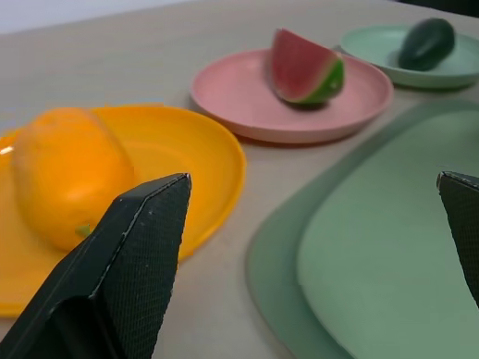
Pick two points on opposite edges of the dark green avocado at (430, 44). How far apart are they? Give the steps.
True size: about 5.6 cm
Opposite edges: (402, 44), (454, 44)
Size in pixels = 454 - 402 = 52 px
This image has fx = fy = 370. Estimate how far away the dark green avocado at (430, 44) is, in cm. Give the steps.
Distance from the camera = focal length * true size / size in pixels = 370 * 5.6 / 52 = 39.8 cm
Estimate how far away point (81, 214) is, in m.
0.188
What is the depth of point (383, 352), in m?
0.152
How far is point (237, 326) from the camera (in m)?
0.166
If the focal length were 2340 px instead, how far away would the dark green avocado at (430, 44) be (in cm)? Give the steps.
Distance from the camera = focal length * true size / size in pixels = 2340 * 5.6 / 52 = 252.0 cm
